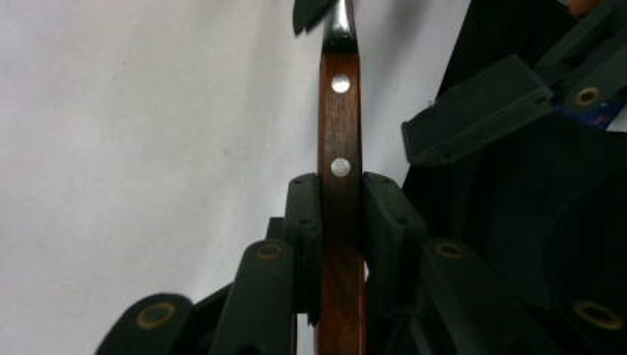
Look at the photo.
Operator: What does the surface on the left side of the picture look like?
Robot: It is a plain, pale whitish-grey surface.
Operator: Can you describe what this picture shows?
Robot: A black gripper is holding a utensil by its brown wooden handle, which has two silver rivets, over a pale surface, with another black gripper finger and dark material on the right.
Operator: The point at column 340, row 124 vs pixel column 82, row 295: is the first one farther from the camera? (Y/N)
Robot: N
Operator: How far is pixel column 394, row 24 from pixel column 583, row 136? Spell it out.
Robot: Fifteen centimetres
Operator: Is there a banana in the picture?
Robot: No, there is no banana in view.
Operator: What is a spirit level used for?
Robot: It is used to check whether a surface is perfectly horizontal or vertical.
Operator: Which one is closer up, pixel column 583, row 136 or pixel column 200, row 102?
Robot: Pixel column 200, row 102
